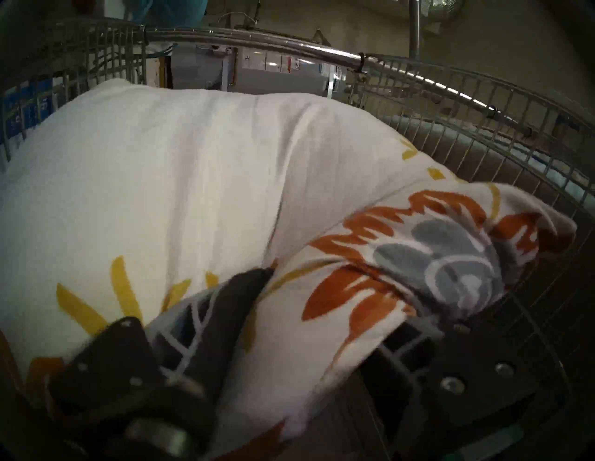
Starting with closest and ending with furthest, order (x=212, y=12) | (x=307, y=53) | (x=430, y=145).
(x=430, y=145)
(x=307, y=53)
(x=212, y=12)

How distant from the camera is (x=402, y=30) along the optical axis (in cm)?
210.1

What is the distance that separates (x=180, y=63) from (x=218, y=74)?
282 millimetres

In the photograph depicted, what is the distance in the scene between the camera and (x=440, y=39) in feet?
6.44

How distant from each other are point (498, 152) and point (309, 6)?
2.61 metres

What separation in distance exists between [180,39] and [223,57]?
1.60 meters

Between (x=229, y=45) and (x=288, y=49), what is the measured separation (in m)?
0.08

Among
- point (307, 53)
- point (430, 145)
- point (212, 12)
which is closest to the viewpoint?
point (430, 145)

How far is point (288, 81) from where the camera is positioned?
1.73 metres

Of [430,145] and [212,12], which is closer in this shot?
[430,145]

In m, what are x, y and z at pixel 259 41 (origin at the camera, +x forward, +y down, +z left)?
(0.283, -0.255, 0.048)

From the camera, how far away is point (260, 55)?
1.58 m

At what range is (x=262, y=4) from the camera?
1726 mm

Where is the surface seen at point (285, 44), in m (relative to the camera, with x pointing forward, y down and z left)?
(0.293, -0.259, 0.013)

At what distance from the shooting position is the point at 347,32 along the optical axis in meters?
2.05

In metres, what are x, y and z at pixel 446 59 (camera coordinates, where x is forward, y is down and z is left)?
(1.968, -1.736, -1.588)

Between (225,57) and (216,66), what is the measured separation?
0.302ft

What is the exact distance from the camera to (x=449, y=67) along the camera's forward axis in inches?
7.76

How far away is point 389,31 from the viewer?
6.867 feet

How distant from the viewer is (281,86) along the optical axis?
1.76m

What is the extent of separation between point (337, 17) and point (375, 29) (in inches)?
17.66
